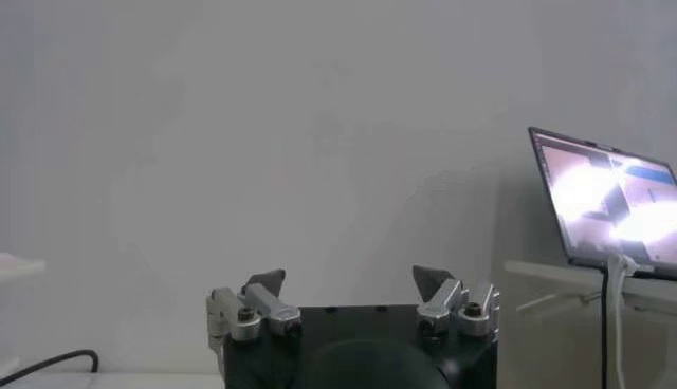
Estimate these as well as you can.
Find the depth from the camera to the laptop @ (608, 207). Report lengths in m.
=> 0.640 m
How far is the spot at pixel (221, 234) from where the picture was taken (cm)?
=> 56.0 cm
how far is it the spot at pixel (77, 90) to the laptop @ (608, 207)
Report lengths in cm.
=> 91.0 cm
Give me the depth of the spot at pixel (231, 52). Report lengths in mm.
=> 580 mm
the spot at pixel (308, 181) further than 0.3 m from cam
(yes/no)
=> Yes
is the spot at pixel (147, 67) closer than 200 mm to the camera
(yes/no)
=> No
